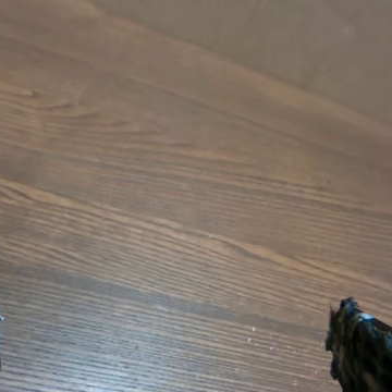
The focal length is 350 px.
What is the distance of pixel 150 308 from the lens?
0.863 ft

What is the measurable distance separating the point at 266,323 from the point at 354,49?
0.499 metres

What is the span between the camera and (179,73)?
1.626 feet

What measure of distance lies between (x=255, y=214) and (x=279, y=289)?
8.3 cm

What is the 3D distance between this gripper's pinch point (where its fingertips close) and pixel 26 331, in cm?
16.5

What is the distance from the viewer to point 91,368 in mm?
220

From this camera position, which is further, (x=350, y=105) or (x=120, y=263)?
(x=350, y=105)

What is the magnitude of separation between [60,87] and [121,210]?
0.168 metres

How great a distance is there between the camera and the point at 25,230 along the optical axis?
0.257 metres

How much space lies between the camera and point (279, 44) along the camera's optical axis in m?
0.587

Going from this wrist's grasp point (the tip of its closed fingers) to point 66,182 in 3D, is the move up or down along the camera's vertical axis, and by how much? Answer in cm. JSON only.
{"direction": "up", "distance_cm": 4.6}

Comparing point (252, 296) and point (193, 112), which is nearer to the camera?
point (252, 296)

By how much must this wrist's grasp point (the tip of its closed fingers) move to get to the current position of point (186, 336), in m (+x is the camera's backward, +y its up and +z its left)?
(-0.167, -0.070, -0.002)

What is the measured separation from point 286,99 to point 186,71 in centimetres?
17.8

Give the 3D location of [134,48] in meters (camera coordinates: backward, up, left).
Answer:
(-0.489, 0.207, 0.087)

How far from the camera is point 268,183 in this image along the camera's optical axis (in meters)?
0.422

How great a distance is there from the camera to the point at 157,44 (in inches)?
20.68

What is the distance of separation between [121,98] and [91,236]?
0.195m

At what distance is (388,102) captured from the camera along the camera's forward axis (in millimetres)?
674

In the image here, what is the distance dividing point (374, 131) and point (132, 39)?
0.443m

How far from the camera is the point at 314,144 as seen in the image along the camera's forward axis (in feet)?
1.729

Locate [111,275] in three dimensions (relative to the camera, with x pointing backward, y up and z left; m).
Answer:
(-0.265, -0.061, 0.065)

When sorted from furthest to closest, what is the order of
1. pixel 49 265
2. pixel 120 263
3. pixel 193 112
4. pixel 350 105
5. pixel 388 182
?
pixel 350 105 → pixel 388 182 → pixel 193 112 → pixel 120 263 → pixel 49 265

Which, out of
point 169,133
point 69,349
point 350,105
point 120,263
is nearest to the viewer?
point 69,349

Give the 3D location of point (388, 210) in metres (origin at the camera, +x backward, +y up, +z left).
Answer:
(-0.496, -0.020, -0.258)

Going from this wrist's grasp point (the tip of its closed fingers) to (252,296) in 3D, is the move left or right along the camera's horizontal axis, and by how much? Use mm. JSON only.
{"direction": "right", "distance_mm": 58}

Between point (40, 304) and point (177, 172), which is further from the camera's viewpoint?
point (177, 172)
